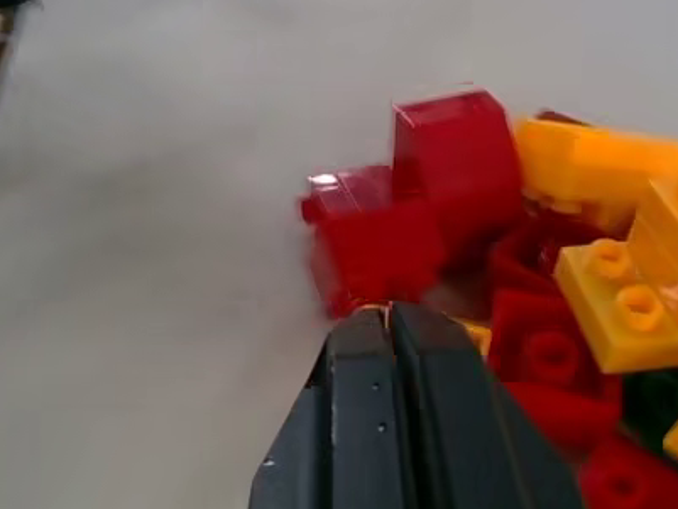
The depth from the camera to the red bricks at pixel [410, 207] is 172 mm.
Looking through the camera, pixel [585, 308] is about 140 mm away.
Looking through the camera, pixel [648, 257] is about 140 mm away.
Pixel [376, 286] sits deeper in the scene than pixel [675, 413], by 30 mm.
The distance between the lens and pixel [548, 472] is 61 mm.
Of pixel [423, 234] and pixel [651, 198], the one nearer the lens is pixel [651, 198].
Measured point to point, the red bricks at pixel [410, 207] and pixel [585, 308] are 52 mm apart.
